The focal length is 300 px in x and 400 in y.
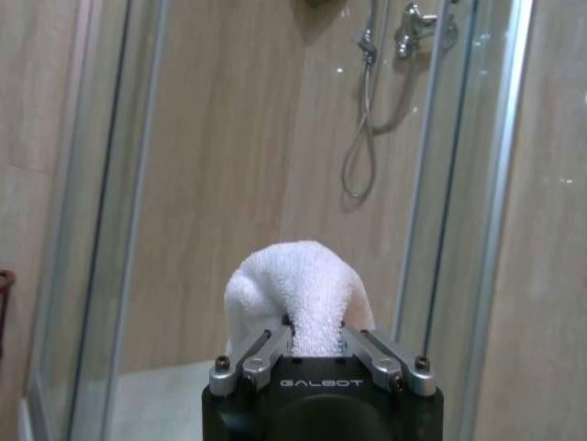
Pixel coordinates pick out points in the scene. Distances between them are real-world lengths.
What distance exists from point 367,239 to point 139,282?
0.801m

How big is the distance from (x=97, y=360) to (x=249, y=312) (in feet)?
1.797

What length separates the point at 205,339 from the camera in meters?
1.185

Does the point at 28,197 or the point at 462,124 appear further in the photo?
the point at 28,197

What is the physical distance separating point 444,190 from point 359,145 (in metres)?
0.616

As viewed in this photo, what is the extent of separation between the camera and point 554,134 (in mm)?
767

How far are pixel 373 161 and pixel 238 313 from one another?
3.236 ft

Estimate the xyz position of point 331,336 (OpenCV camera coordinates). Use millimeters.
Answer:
(21, 49, 174)

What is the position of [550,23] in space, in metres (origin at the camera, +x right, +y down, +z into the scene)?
(0.685, -0.404, 0.791)

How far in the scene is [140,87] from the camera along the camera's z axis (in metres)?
0.605

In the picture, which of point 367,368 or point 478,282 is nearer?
point 367,368

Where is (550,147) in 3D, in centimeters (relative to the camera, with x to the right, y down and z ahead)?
(66.9, -15.1, 76.9)

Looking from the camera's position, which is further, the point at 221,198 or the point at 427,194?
the point at 221,198

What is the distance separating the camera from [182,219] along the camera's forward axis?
3.583 feet

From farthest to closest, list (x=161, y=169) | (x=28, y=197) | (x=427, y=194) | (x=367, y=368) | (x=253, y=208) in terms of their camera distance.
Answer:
1. (x=253, y=208)
2. (x=161, y=169)
3. (x=28, y=197)
4. (x=427, y=194)
5. (x=367, y=368)

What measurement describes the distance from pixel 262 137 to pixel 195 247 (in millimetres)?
460

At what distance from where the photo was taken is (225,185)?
3.942ft

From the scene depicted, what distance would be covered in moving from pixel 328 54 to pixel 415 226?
95.6 cm

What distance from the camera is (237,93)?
120.3 cm

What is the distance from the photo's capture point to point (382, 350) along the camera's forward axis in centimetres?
15.2

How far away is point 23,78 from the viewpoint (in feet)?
2.510

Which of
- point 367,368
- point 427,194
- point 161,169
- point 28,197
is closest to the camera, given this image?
point 367,368

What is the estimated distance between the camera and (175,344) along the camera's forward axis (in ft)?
3.588
